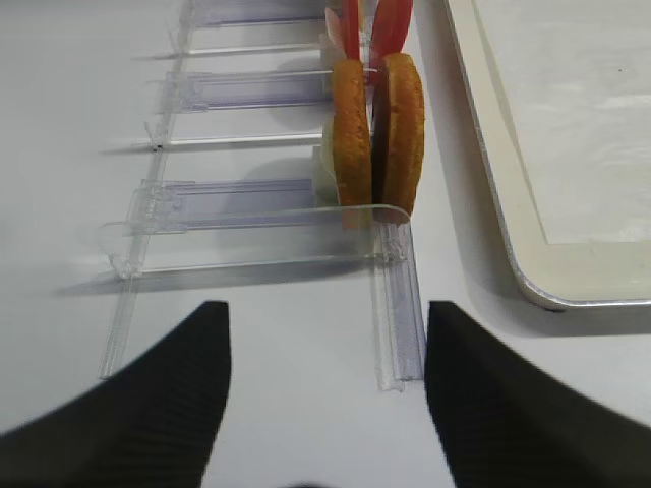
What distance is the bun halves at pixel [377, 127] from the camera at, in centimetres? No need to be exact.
28
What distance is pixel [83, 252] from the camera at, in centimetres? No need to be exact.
33
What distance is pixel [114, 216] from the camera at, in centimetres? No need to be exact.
35
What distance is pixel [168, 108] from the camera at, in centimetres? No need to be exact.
40
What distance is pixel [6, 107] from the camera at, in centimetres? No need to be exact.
42
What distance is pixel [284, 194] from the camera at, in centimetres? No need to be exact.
35
